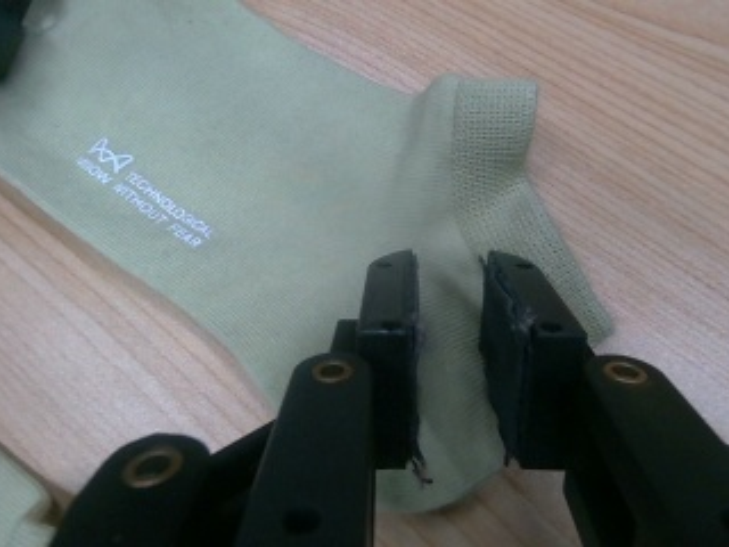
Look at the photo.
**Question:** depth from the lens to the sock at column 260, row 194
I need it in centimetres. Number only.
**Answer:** 13

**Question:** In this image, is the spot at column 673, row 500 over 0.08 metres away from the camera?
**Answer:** No

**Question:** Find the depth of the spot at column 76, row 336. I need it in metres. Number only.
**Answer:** 0.12

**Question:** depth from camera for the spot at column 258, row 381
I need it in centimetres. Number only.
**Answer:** 11

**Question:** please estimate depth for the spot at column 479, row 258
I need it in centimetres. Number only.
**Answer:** 10

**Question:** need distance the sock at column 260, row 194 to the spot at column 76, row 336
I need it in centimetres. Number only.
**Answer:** 5

